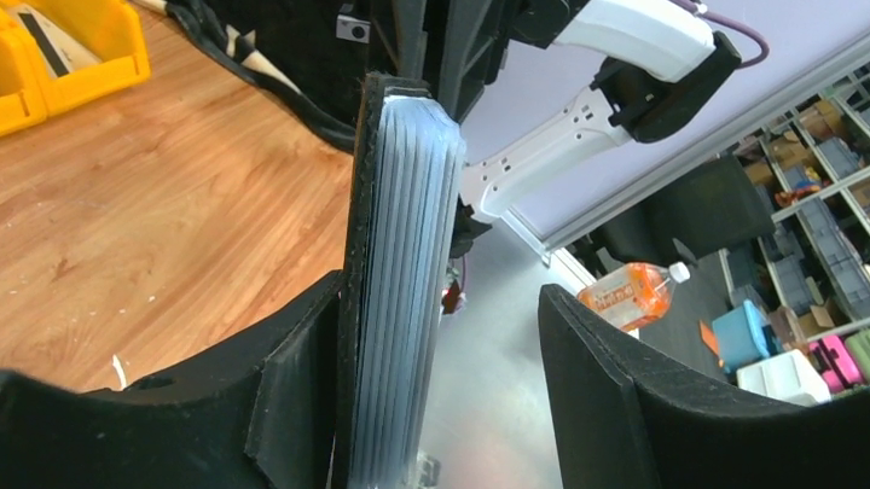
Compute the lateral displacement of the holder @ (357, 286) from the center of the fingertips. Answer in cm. It's 1.7 cm to the left.
